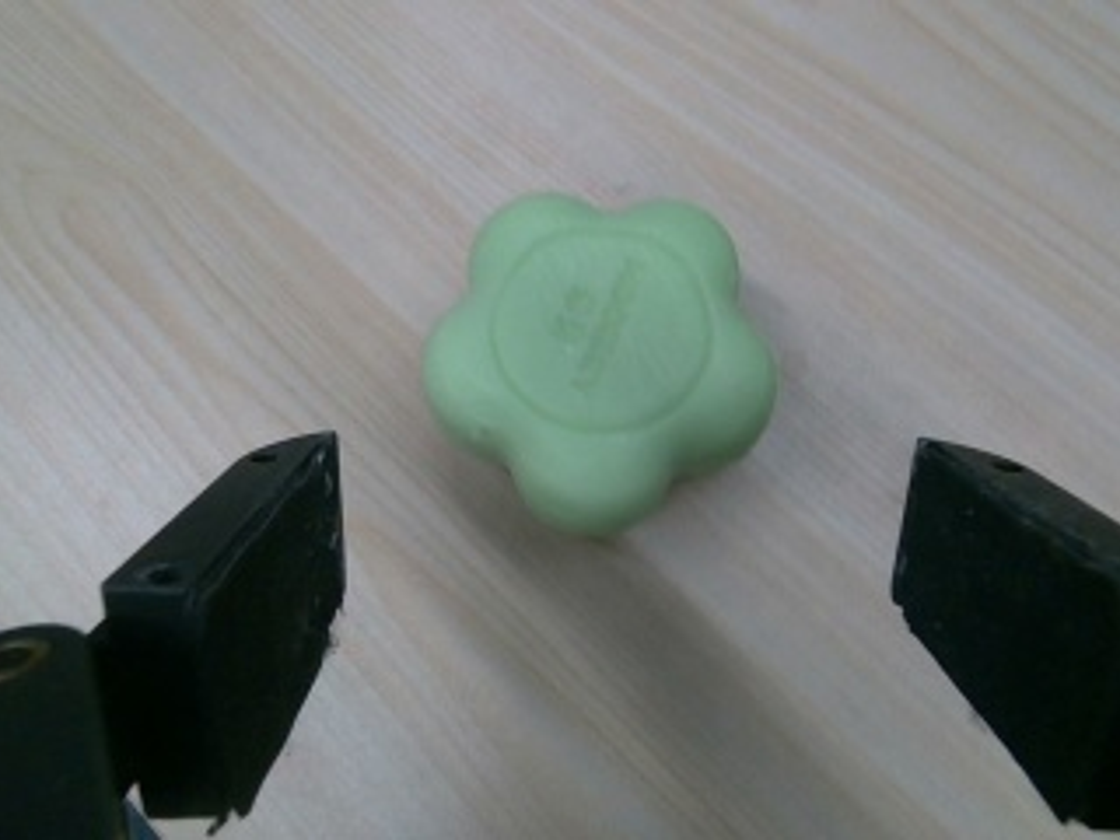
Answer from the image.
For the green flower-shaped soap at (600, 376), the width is 0.061 m.
